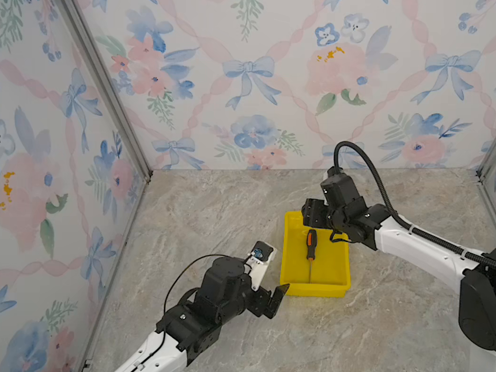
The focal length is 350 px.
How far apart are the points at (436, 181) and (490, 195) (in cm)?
19.9
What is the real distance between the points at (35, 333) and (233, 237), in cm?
51.3
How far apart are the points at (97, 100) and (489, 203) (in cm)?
124.8
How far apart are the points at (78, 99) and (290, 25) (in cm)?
56.4
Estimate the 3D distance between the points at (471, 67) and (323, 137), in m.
0.461
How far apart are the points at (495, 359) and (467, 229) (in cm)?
59.1
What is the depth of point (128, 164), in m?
1.161
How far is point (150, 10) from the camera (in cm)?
85.5
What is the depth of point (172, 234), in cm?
106.6
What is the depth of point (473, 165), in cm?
124.4
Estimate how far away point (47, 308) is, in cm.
76.5
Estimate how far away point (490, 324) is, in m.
0.491
